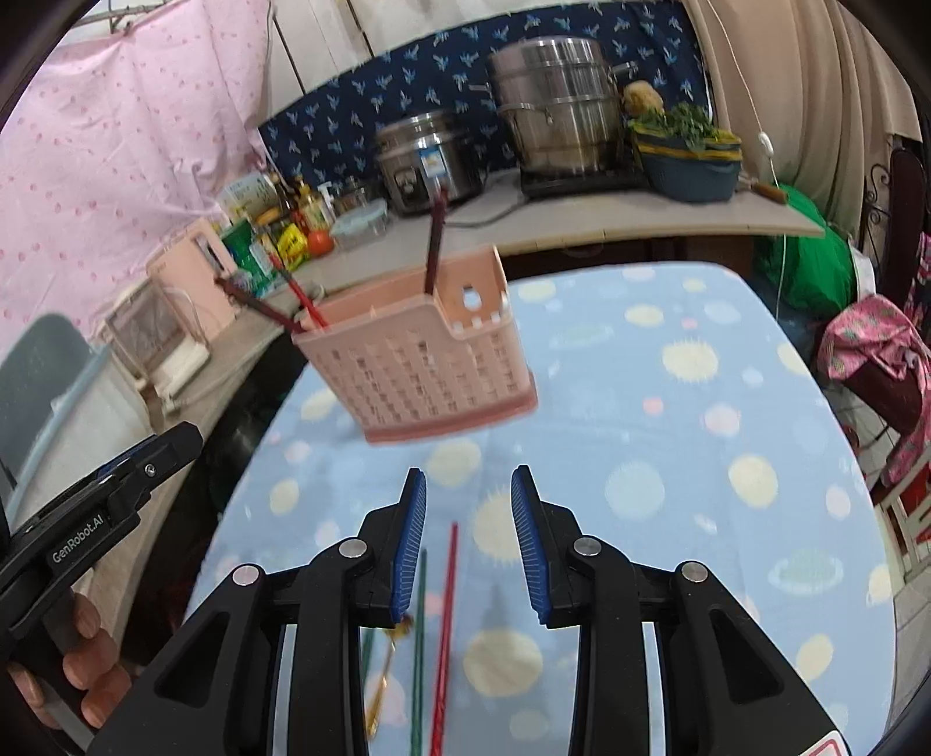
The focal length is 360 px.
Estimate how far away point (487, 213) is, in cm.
72.4
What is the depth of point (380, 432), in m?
0.37
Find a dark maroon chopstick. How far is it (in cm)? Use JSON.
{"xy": [244, 298], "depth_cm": 23.8}
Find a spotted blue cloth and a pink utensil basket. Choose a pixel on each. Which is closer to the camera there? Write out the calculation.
Spotted blue cloth: at (683, 429), depth ≈ 26.9 cm
Pink utensil basket: at (418, 366), depth ≈ 29.9 cm
Compare the depths: 26.9 < 29.9
Answer: spotted blue cloth
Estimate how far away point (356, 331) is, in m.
0.27
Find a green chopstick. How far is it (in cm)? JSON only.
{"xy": [418, 667], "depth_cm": 20.0}
